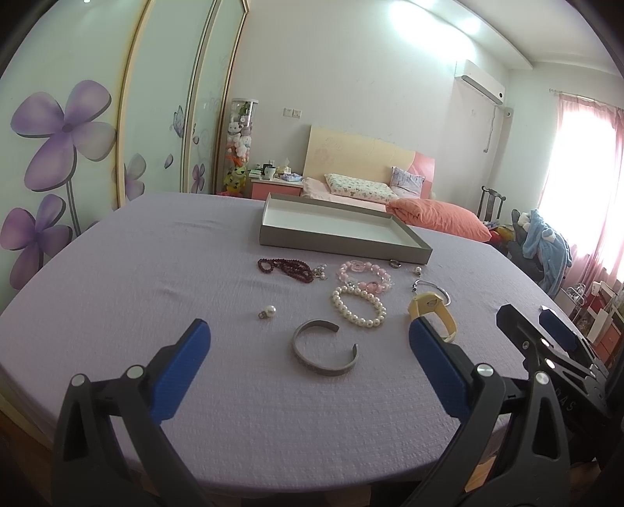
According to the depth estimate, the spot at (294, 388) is 18cm from the camera.
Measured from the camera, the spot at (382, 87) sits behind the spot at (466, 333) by 174cm.
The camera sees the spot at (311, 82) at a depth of 194cm.
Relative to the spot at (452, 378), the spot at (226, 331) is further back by 15cm.
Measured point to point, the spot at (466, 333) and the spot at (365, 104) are 251cm apart.
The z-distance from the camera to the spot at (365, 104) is 211cm.
